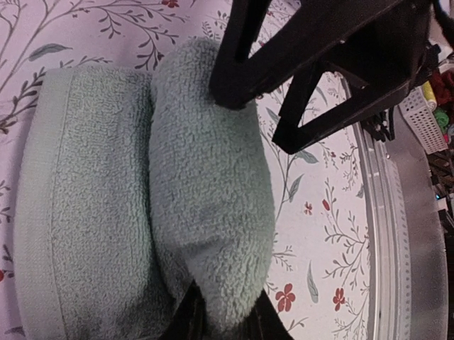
(1) What horizontal-and-vertical displacement aligns the gripper with the towel at [115, 237]? Answer in millimetres.
Solution: To face the towel at [115, 237] head-on, the hand should translate 42 millimeters to the left and 26 millimeters up.
